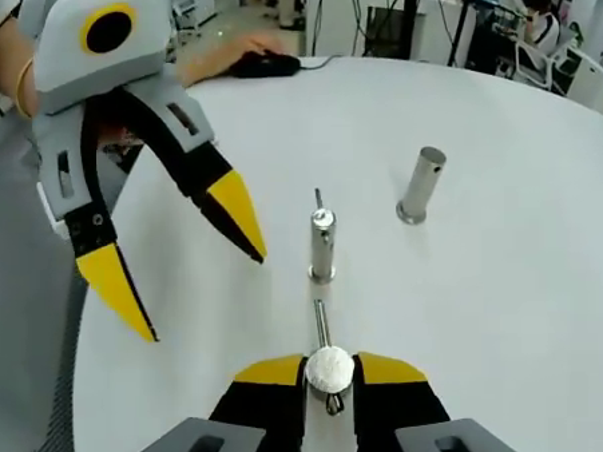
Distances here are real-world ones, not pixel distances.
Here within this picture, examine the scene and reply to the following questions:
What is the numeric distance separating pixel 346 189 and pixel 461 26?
1.800 m

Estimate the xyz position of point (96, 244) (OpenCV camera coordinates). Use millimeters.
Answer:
(-89, 7, 99)

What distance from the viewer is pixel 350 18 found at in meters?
1.445

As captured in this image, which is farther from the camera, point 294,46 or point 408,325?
point 294,46

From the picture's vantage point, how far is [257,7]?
149.50 inches

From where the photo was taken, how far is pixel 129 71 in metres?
0.114

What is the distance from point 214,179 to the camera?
0.452 feet

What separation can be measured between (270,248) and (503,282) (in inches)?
7.34

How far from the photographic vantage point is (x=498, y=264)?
0.190 metres

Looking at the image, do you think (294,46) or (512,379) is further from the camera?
(294,46)

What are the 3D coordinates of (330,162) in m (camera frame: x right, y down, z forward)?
(0.027, -0.060, 0.263)

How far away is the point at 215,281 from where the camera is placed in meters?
0.195

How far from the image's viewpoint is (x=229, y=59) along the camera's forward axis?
371mm

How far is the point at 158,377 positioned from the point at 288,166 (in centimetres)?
20.8

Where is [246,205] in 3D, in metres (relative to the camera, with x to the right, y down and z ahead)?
(-0.028, -0.011, 0.143)

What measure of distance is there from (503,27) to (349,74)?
2000mm

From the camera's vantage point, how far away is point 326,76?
37.9 centimetres

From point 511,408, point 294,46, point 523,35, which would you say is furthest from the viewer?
point 294,46

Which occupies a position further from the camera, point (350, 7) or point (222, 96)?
point (350, 7)

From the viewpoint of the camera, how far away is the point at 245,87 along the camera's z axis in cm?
36.8

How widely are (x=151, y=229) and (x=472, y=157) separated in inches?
13.11

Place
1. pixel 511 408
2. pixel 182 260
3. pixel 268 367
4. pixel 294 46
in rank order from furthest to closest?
pixel 294 46 > pixel 182 260 > pixel 511 408 > pixel 268 367

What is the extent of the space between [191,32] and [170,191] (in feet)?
13.261
